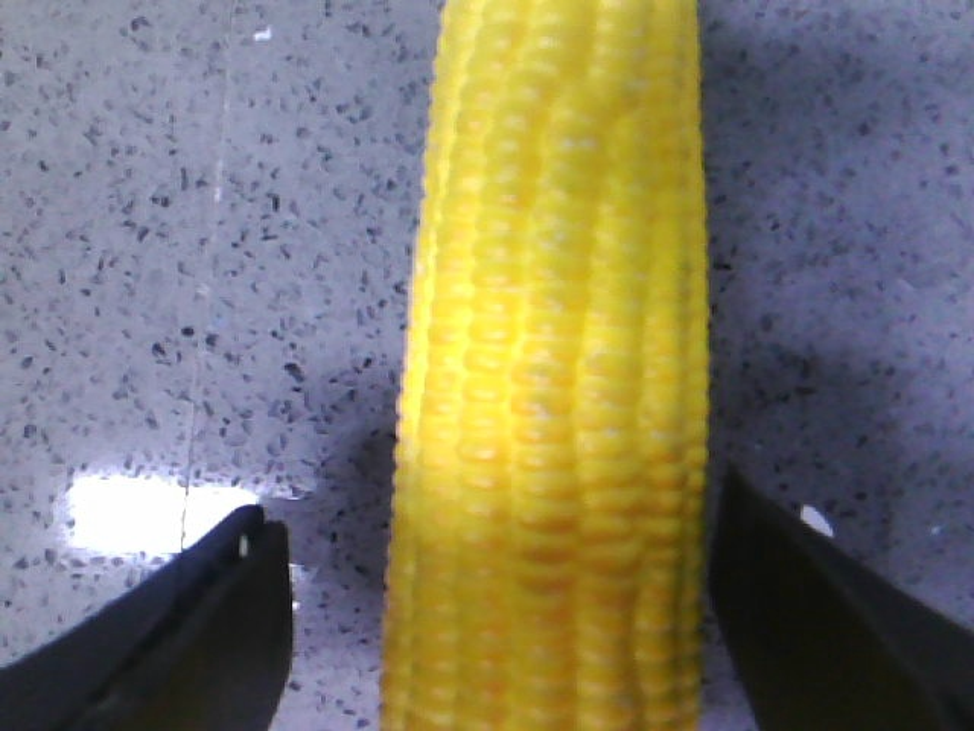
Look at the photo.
### Give the distance from the end effector fingertips to the corn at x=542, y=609.
0.7 in.

